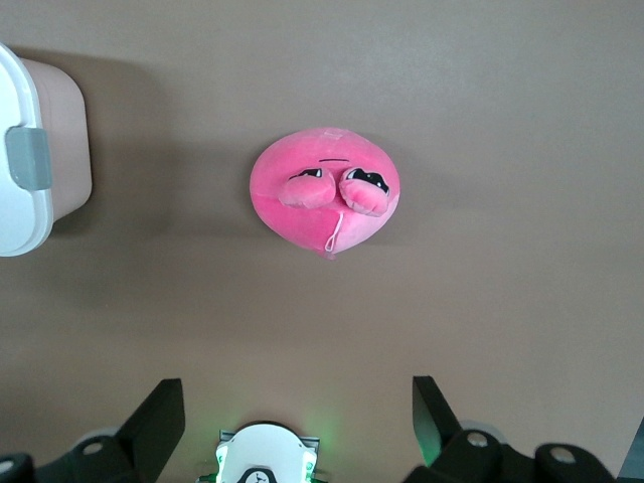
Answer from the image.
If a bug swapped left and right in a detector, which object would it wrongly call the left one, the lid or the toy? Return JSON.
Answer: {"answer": "the toy"}
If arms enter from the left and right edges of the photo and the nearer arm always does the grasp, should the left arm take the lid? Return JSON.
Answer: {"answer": "yes"}
